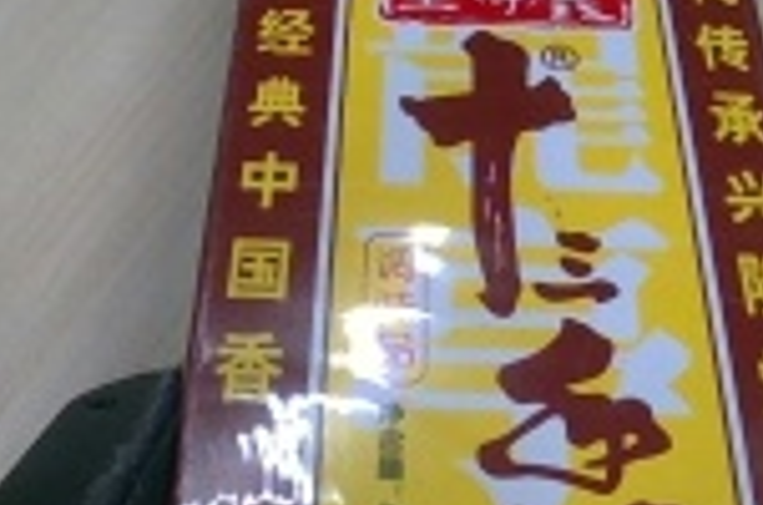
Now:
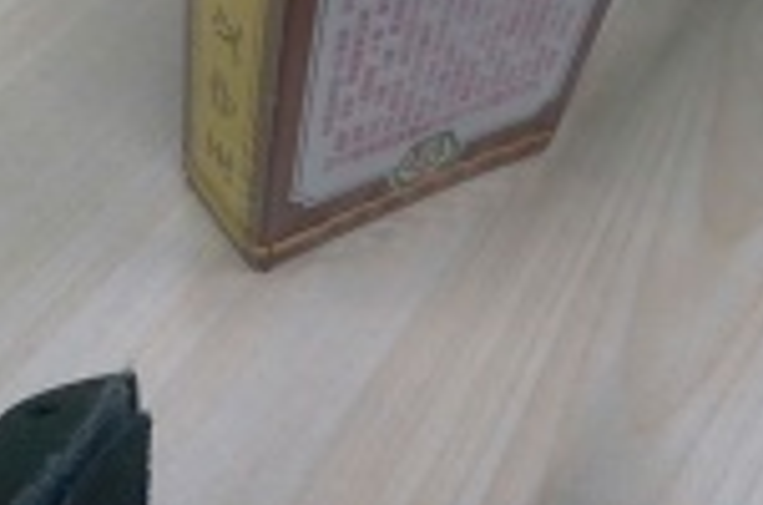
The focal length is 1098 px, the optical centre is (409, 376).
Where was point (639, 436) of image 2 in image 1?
out of view
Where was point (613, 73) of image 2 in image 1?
hidden
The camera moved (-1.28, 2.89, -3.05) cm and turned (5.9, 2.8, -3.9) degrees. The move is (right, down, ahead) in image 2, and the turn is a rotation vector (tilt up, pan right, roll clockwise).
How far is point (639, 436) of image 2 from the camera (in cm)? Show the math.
In image 1: out of view, so can't triangulate
Estimated depth ≈ 16.2 cm
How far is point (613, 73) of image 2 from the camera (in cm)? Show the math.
In image 1: hidden, so can't triangulate
Estimated depth ≈ 20.4 cm
